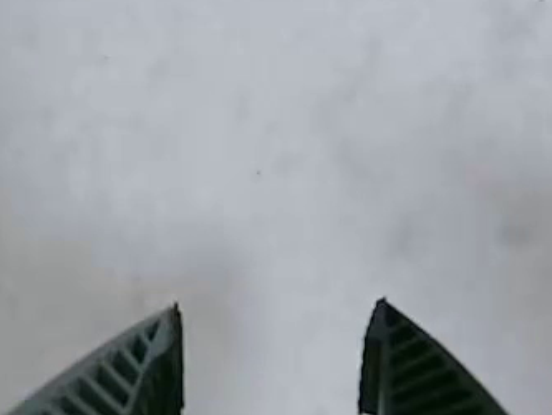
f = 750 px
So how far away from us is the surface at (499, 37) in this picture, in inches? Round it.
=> 7 inches
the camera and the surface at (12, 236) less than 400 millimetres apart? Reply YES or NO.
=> YES
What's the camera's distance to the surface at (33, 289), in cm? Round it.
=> 18 centimetres
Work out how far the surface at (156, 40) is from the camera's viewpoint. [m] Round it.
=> 0.20 metres
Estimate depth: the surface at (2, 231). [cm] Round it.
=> 19 centimetres
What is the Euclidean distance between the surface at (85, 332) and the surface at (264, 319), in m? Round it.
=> 0.04 metres
